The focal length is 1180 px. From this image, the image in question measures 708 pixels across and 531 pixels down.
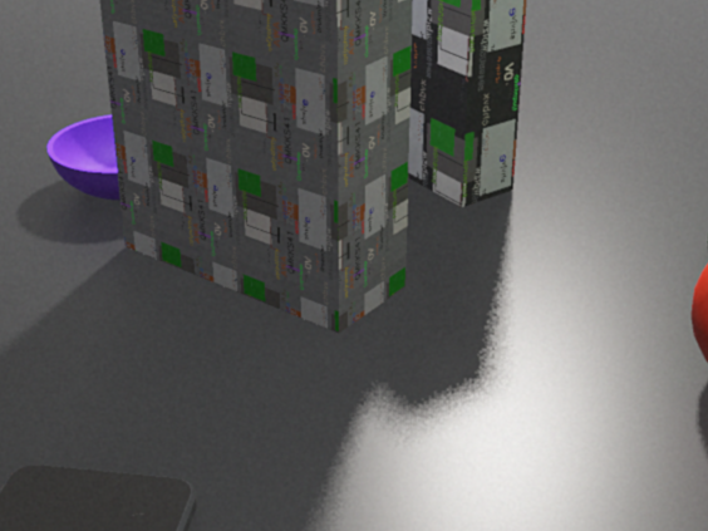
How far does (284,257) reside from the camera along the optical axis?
579mm

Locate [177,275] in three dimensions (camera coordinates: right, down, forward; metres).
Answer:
(-0.094, 0.005, 0.628)

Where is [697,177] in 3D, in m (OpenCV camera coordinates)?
(0.212, -0.054, 0.736)

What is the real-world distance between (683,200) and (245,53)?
30.2 cm

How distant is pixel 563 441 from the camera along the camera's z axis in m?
0.504

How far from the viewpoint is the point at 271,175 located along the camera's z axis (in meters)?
0.562

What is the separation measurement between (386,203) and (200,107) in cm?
10.2

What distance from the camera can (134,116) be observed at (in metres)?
0.606

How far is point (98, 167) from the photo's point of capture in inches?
29.01

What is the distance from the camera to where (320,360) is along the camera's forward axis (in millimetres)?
557

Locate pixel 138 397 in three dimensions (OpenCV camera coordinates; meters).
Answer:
(-0.097, 0.059, 0.530)

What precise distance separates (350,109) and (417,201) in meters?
0.185

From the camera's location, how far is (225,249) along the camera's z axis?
60.4cm

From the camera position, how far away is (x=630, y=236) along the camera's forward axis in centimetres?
66.7

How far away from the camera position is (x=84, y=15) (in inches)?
40.73

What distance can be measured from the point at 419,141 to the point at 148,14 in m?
0.205

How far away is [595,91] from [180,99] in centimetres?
39.2
